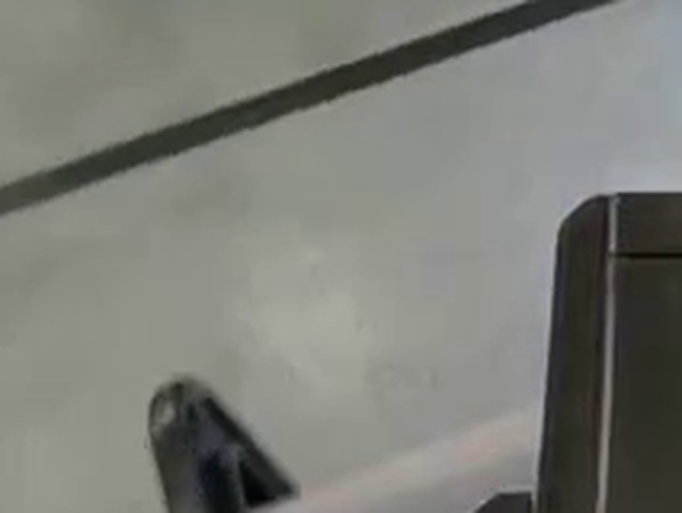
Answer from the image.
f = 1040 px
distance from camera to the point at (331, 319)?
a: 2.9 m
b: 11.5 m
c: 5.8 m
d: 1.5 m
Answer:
d
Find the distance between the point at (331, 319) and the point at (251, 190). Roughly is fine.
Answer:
0.3 m
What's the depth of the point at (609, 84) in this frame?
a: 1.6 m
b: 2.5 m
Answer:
a
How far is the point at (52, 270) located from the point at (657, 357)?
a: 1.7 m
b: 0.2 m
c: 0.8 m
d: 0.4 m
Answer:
a
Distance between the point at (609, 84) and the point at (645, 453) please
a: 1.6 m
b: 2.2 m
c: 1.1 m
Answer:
a
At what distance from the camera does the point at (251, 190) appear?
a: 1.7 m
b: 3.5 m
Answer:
a
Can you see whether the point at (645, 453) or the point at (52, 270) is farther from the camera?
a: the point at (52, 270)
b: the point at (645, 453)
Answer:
a
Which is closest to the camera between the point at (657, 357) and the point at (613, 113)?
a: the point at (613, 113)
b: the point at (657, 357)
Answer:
b
